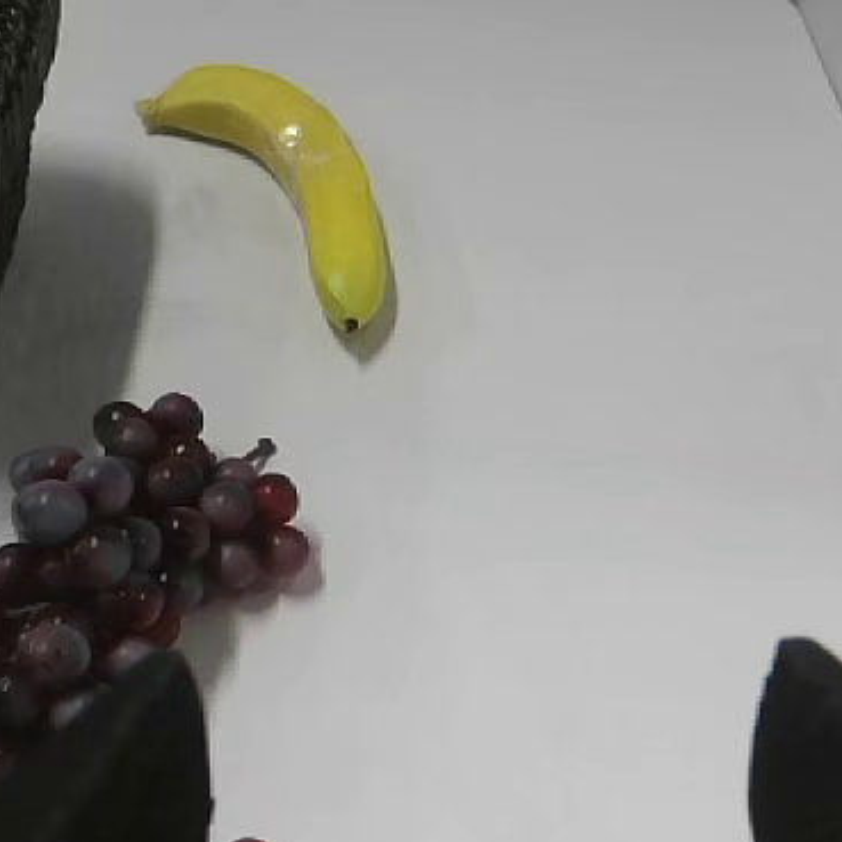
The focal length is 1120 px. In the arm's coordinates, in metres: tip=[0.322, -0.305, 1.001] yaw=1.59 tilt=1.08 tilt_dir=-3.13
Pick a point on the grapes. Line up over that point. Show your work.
Grapes: pixel (85, 605)
Going straight down, the gripper lands: below the image
Error right in the image ≈ -0.108 m
Error up in the image ≈ 0.123 m
Image right, in the arm's axes = (cos(yaw), sin(yaw)) = (cos(1.59), sin(1.59)) = (-0.019, 1.000)
Image up, in the arm's axes = (-sin(yaw), cos(yaw)) = (-1.000, -0.019)
Move = error right * image right + error up * image up = -0.108 * (-0.019, 1.000) + 0.123 * (-1.000, -0.019) = (-0.121, -0.110) m
New position = tip + move = (0.322, -0.305) + (-0.121, -0.110) = (0.201, -0.415) m
Length of the move = sqrt((-0.121)^2 + (-0.110)^2) = 0.164 m
Already lined up (within 0.02 m)? 0.164 >= 0.02, so no
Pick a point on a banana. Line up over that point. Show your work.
Banana: pixel (302, 181)
Going straight down, the gripper lands: below the image
Error right in the image ≈ -0.068 m
Error up in the image ≈ 0.351 m
Image right, in the arm's axes = (cos(yaw), sin(yaw)) = (cos(1.59), sin(1.59)) = (-0.019, 1.000)
Image up, in the arm's axes = (-sin(yaw), cos(yaw)) = (-1.000, -0.019)
Move = error right * image right + error up * image up = -0.068 * (-0.019, 1.000) + 0.351 * (-1.000, -0.019) = (-0.350, -0.075) m
New position = tip + move = (0.322, -0.305) + (-0.350, -0.075) = (-0.028, -0.380) m
Length of the move = sqrt((-0.350)^2 + (-0.075)^2) = 0.358 m
Already lined up (within 0.02 m)? 0.358 >= 0.02, so no
